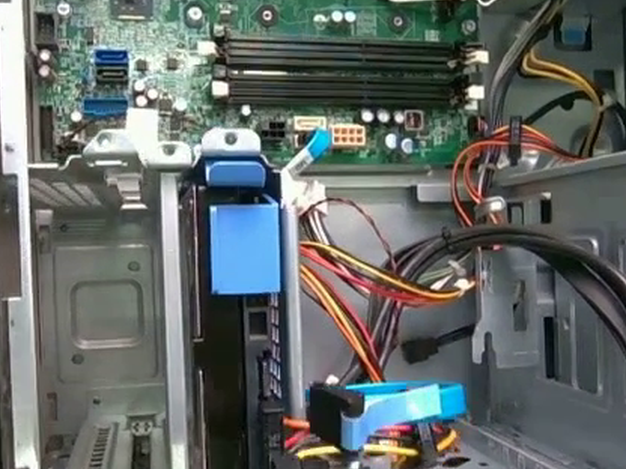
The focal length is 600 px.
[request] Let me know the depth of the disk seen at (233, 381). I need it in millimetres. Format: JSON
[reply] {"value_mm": 176}
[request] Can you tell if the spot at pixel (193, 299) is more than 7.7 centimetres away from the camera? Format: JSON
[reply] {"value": true}
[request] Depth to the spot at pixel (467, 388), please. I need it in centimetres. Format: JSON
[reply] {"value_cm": 36.1}
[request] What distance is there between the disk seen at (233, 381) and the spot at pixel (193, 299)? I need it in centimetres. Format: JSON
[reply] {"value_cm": 2.7}
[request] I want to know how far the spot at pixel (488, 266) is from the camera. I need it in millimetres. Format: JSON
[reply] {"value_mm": 306}
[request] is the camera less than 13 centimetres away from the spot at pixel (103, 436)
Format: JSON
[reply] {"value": false}
